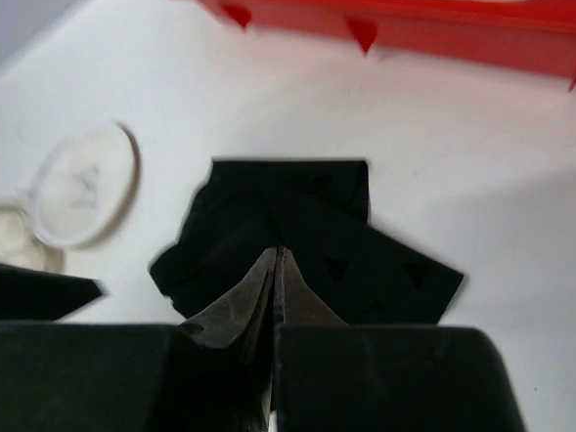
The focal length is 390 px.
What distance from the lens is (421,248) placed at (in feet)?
0.860

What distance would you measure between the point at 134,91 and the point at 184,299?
0.281 meters

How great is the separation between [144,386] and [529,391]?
25.2 cm

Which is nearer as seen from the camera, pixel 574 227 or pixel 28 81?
pixel 574 227

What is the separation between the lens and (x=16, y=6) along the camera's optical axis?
1.968 feet

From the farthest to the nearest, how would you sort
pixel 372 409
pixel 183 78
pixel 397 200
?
pixel 183 78, pixel 397 200, pixel 372 409

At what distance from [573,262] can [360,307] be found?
13.1 centimetres

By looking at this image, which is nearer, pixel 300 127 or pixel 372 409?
pixel 372 409

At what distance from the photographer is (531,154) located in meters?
0.240

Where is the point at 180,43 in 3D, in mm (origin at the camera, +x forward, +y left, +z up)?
(445, 126, 202)

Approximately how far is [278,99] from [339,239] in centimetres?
15.1

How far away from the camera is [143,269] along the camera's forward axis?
39.5cm

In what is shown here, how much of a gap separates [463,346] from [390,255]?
23.9cm

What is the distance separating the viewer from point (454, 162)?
0.263 m

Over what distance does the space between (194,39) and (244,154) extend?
0.575 feet

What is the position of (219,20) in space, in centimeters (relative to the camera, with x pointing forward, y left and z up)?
(41.1, 7.4, 21.2)

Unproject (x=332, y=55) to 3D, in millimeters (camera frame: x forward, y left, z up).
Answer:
(333, -39, 140)

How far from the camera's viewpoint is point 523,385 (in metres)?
0.218

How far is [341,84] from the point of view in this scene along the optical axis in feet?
1.057

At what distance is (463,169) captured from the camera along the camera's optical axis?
259 mm

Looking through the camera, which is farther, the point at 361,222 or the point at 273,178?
the point at 273,178

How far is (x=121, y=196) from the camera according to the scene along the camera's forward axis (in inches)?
17.02

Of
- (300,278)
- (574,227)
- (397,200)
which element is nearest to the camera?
(300,278)
